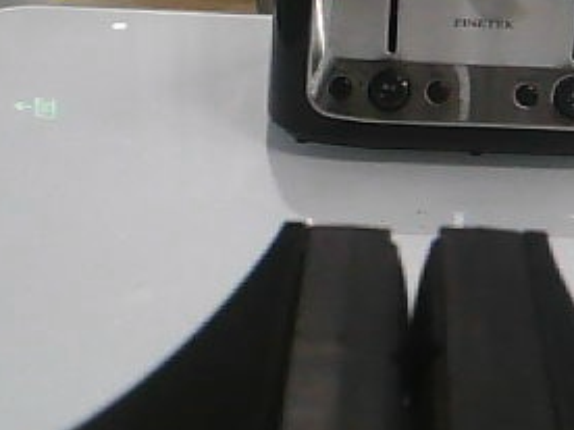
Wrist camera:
The z-distance from the camera to pixel [5, 75] is 77.8 cm.
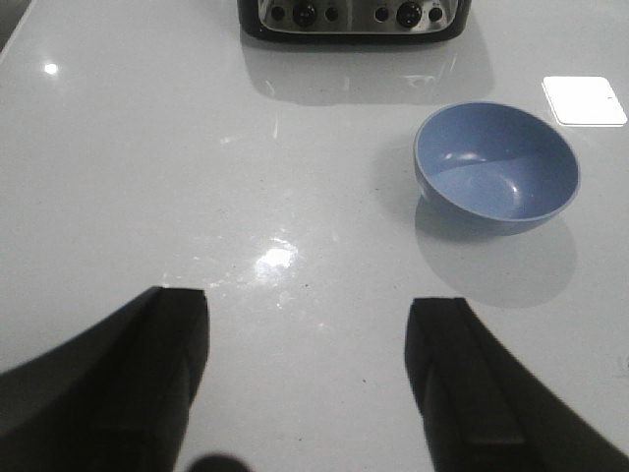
The z-distance from the camera to pixel [593, 131] is 50.3 cm.
